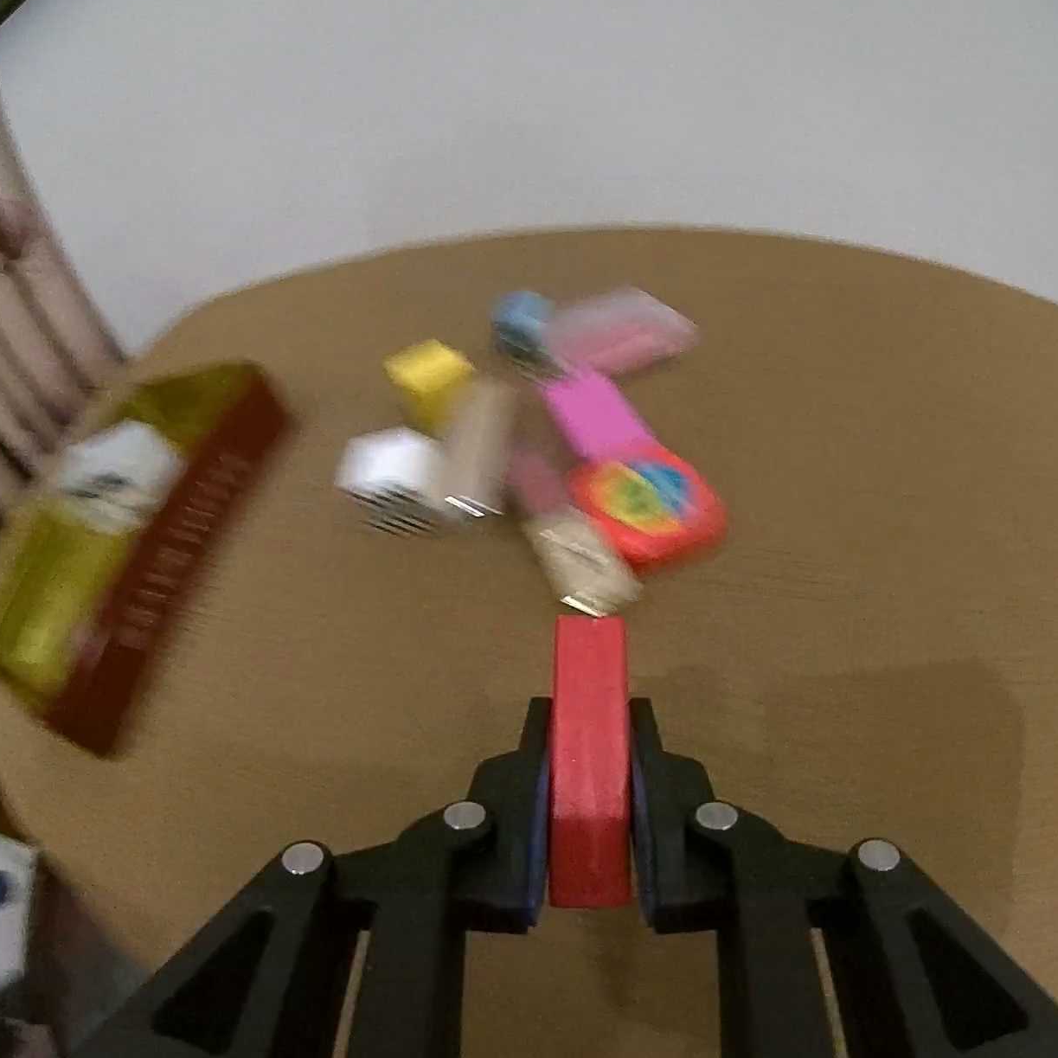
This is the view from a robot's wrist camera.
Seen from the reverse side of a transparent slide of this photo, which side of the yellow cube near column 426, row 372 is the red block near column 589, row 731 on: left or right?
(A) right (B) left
(B) left
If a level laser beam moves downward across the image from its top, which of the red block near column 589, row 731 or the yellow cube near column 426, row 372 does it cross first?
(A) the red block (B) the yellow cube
(B) the yellow cube
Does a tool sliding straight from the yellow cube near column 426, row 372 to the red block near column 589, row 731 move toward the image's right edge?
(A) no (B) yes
(B) yes
